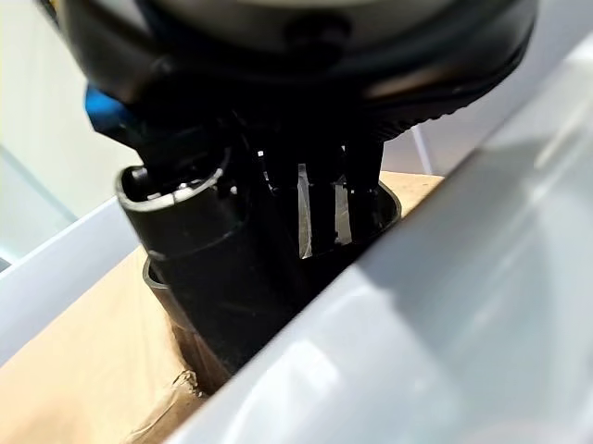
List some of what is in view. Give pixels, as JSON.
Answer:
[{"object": "wall", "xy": [445, 277]}]

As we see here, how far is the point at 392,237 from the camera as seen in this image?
0.269ft

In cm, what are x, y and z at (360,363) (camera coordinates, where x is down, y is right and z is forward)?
(3.1, 1.5, 6.5)

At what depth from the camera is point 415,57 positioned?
1.79 inches

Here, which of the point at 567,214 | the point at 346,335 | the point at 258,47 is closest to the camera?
the point at 258,47

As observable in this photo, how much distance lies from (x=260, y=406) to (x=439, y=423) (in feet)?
0.135

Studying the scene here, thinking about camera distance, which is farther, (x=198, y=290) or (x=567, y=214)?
(x=567, y=214)

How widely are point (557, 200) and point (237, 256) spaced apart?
109mm

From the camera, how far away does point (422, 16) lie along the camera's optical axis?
38 millimetres

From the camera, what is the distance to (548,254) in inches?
3.51

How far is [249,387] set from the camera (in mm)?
63

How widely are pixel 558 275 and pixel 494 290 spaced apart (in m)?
0.021

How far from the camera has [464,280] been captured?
0.272 feet

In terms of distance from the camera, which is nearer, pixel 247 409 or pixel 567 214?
pixel 247 409

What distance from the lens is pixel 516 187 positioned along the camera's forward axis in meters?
0.098

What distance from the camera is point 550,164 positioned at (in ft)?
0.335

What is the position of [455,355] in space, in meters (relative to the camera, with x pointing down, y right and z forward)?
(0.030, 0.039, 0.068)

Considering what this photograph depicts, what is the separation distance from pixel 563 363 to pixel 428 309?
4.0 cm
